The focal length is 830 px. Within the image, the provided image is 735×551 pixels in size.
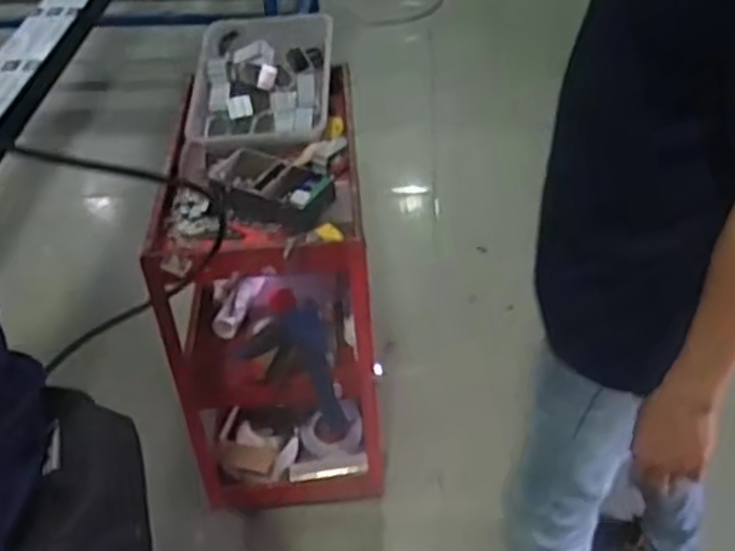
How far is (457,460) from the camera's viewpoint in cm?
177.6

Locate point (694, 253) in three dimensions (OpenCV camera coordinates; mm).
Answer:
(327, -22, 821)

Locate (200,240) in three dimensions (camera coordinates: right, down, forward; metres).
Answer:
(-0.295, -0.062, 1.484)

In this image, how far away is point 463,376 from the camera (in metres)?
1.813

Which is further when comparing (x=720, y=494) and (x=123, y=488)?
(x=720, y=494)

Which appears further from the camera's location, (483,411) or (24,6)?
(24,6)

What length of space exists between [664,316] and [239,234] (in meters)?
0.808

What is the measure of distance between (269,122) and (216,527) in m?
0.825

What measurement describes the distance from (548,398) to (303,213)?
2.029ft

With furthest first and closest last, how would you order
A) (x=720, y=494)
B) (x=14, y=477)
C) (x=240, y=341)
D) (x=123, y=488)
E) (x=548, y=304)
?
1. (x=720, y=494)
2. (x=240, y=341)
3. (x=548, y=304)
4. (x=123, y=488)
5. (x=14, y=477)

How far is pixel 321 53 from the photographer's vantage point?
5.793 ft

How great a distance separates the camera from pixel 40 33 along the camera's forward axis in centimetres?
164.6

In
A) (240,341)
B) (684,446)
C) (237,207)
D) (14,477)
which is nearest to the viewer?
(14,477)

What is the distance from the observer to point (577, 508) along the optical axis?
45.46 inches

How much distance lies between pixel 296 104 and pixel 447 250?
3.199ft

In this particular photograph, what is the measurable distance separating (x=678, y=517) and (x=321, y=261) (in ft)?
2.533

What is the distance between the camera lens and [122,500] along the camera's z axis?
714 mm

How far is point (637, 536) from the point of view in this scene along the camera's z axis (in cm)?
154.4

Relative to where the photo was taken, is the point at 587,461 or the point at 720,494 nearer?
the point at 587,461

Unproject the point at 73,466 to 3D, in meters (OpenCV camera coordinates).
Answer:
(-0.242, 0.157, 0.693)

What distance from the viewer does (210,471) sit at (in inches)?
65.45

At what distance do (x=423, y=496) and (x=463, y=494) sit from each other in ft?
0.285

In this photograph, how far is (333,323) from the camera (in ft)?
5.360
